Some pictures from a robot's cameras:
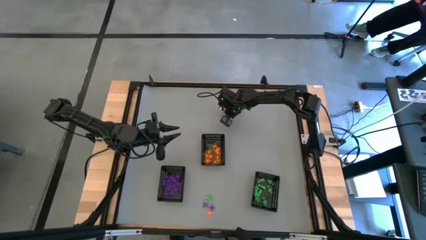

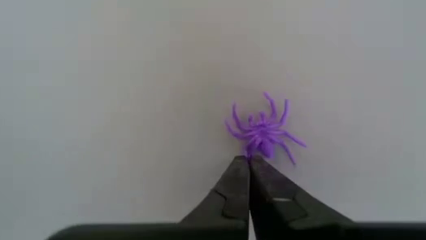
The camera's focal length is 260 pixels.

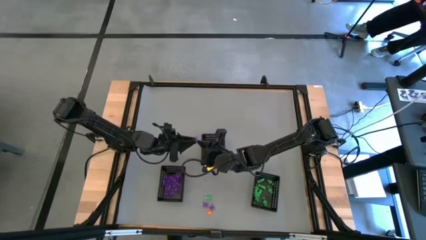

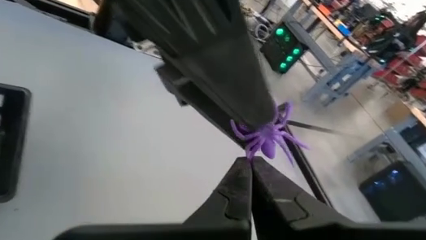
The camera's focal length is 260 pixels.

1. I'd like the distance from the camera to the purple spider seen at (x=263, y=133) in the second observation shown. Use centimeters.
10.7 cm
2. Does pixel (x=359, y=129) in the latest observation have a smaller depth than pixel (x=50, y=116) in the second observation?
Nope
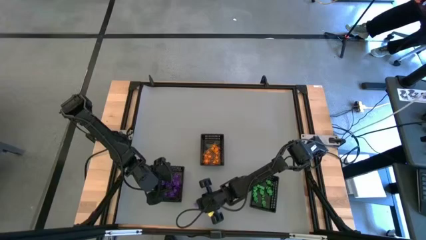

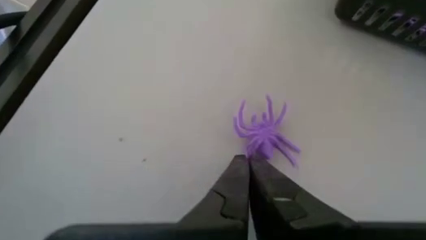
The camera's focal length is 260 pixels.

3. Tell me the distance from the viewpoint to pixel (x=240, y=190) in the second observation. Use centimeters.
7.3 cm
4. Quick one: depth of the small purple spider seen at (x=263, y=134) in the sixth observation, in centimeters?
10.0 cm
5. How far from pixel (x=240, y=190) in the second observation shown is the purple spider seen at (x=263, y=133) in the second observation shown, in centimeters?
3.9 cm
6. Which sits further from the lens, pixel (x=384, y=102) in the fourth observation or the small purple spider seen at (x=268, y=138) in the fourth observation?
Pixel (x=384, y=102) in the fourth observation
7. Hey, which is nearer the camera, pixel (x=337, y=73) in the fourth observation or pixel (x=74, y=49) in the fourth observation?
Pixel (x=74, y=49) in the fourth observation
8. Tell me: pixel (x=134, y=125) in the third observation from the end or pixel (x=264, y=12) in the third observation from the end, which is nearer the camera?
Pixel (x=134, y=125) in the third observation from the end
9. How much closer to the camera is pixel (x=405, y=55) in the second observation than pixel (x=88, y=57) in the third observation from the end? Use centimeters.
26.8 cm
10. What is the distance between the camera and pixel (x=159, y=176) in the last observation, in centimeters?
9.4 cm
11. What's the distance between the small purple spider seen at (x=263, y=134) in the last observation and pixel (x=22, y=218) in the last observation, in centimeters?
8.8 cm
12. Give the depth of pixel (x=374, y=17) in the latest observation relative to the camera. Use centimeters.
11.4 cm
